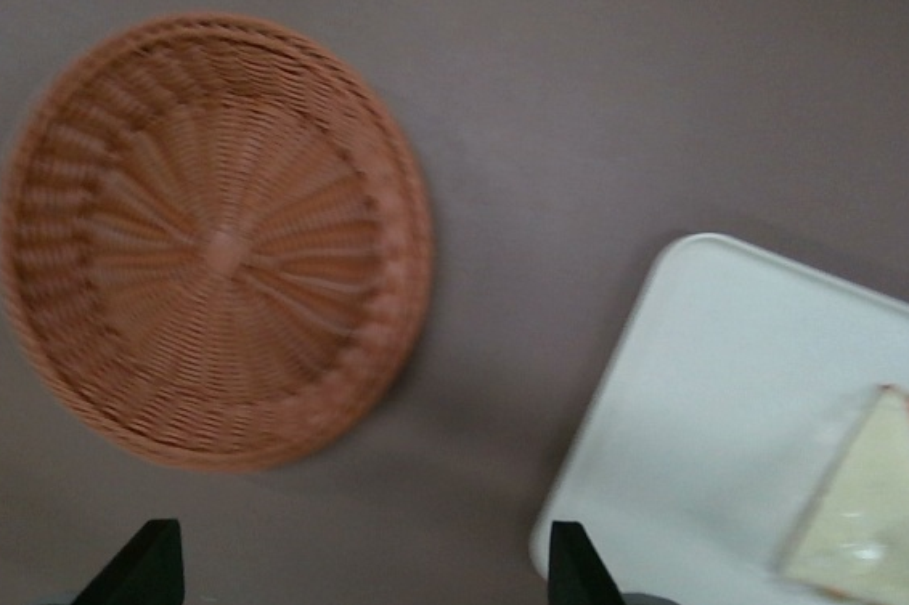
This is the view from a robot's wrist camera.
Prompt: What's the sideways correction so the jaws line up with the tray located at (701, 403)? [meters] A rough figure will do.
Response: That's 0.20 m right.

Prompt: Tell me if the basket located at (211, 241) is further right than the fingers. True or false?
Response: False

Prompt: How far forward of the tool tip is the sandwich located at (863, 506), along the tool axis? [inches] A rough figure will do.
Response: Looks like 9 in.

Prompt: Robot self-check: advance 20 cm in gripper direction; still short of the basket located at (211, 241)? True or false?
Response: True

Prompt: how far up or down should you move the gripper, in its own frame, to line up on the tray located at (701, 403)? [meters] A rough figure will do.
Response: Shift 0.04 m down.

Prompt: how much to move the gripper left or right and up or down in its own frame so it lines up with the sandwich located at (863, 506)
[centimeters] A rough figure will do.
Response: It's 31 cm right and 11 cm down.

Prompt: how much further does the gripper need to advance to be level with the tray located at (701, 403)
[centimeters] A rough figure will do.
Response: 25 cm from the fingertips.

